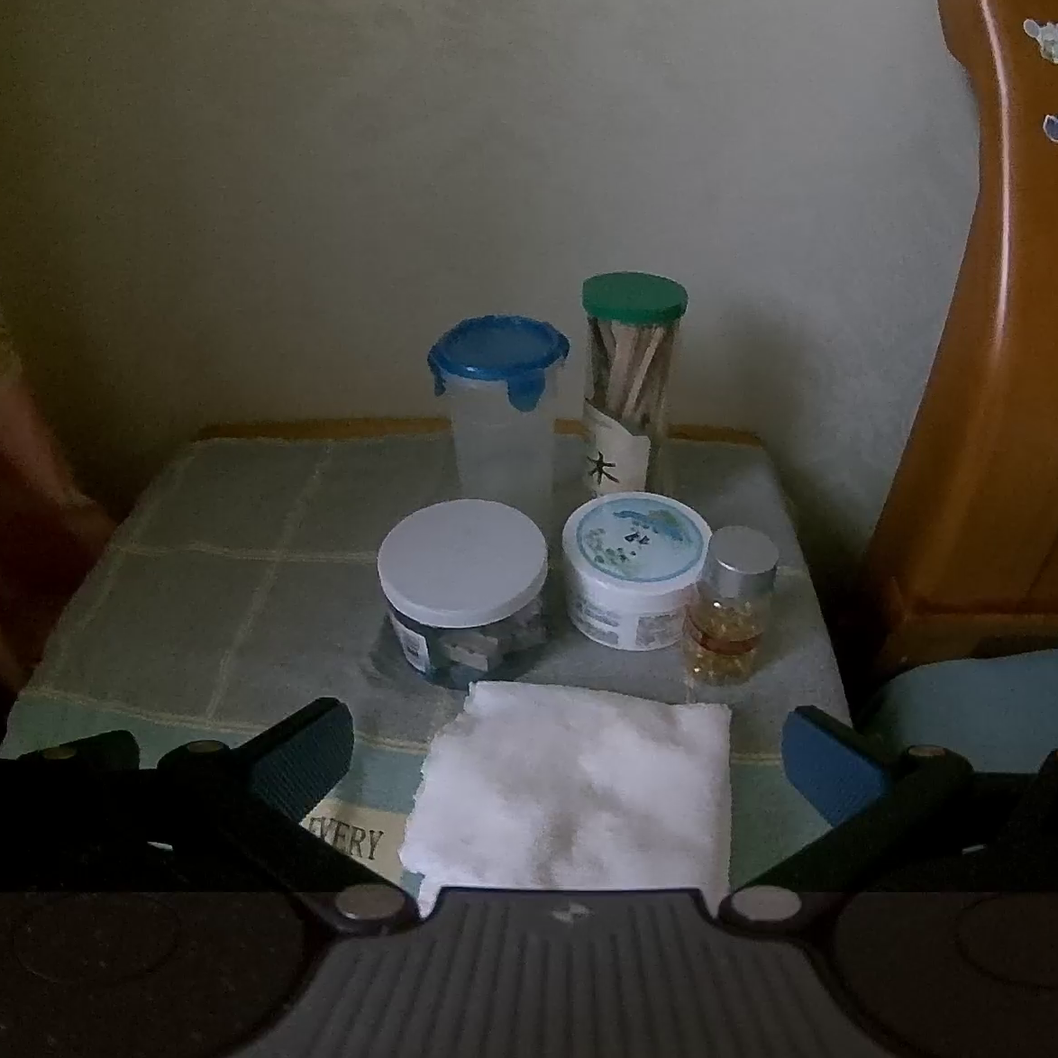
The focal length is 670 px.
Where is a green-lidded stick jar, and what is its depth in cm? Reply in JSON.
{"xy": [630, 385], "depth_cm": 42.2}
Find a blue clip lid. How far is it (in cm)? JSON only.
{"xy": [500, 348], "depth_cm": 37.7}
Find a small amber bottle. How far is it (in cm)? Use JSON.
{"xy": [734, 606], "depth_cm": 36.0}
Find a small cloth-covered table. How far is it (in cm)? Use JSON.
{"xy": [233, 565], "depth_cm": 46.3}
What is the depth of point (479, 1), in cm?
37.3
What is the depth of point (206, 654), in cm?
39.7
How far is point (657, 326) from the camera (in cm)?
39.0
